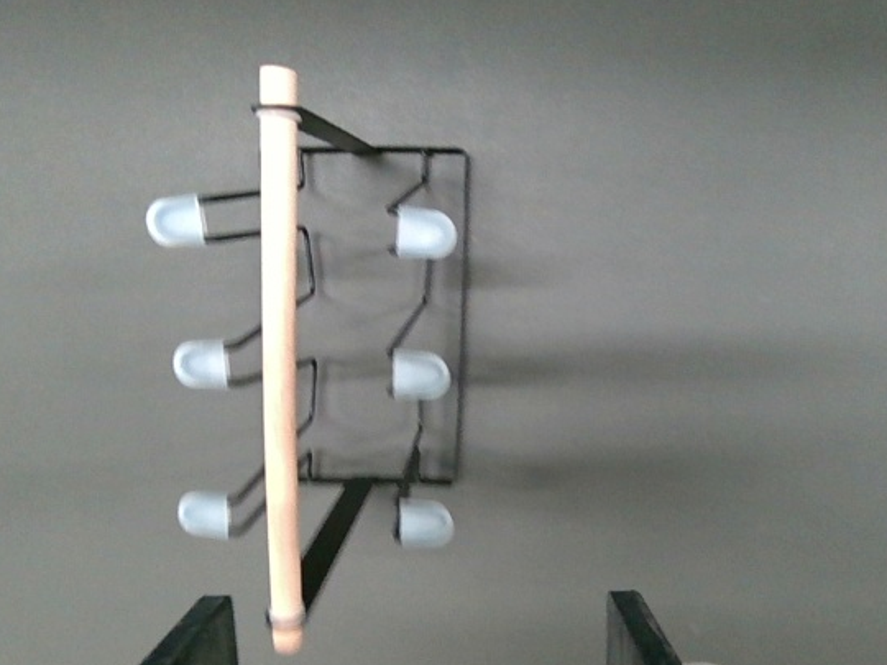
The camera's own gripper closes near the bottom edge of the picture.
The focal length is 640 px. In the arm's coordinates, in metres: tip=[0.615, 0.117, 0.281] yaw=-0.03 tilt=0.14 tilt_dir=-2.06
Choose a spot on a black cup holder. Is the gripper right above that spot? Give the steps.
Black cup holder: at (352, 322)
Where the gripper would land: (473, 397)
Error right in the image ≈ -0.082 m
Error up in the image ≈ 0.053 m
Image right, in the arm's axes = (cos(yaw), sin(yaw)) = (cos(-0.03), sin(-0.03)) = (1.000, -0.030)
Image up, in the arm's axes = (-sin(yaw), cos(yaw)) = (0.030, 1.000)
Move = error right * image right + error up * image up = -0.082 * (1.000, -0.030) + 0.053 * (0.030, 1.000) = (-0.080, 0.055) m
Target = tip + move = (0.615, 0.117) + (-0.080, 0.055) = (0.535, 0.172) m
Distance to move = sqrt((-0.080)^2 + 0.055^2) = 0.097 m
Lined up (within 0.02 m)? 0.097 >= 0.02, so no
